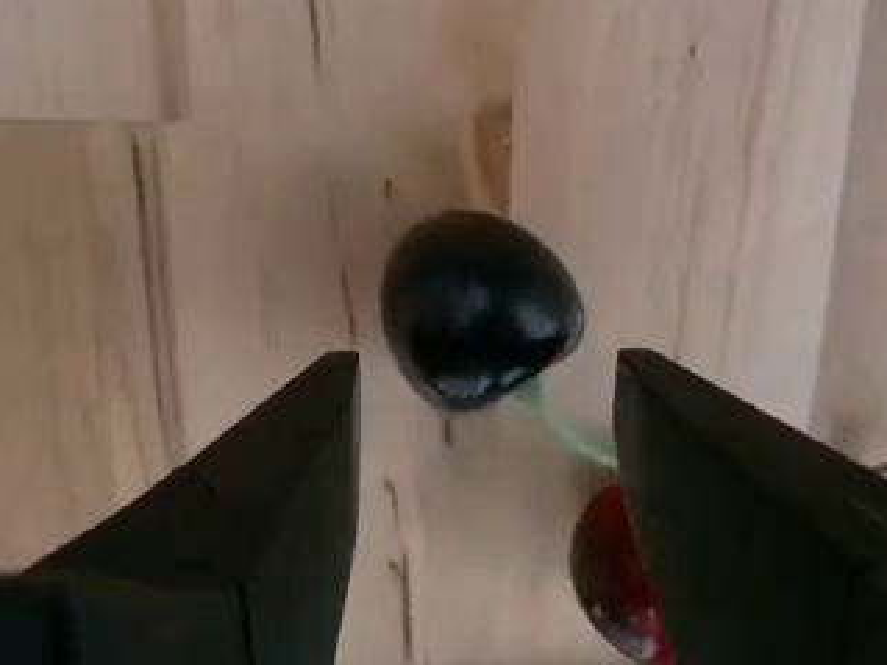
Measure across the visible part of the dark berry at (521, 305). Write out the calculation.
Physical size ≈ 2.2 cm
Opposite edges: (487, 406), (543, 243)
Size in the image = √((543 − 487)² + (406 − 243)²) = 172 px
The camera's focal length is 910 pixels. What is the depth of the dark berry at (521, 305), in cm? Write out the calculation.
Depth = focal length × physical size / size in the image = 910 × 2.2 / 172 = 11.6 cm
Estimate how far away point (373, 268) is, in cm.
12.8
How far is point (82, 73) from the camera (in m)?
0.12
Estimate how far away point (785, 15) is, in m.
0.12
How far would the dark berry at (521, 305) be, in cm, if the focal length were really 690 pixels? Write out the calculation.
Depth = focal length × physical size / size in the image = 690 × 2.2 / 172 = 8.8 cm
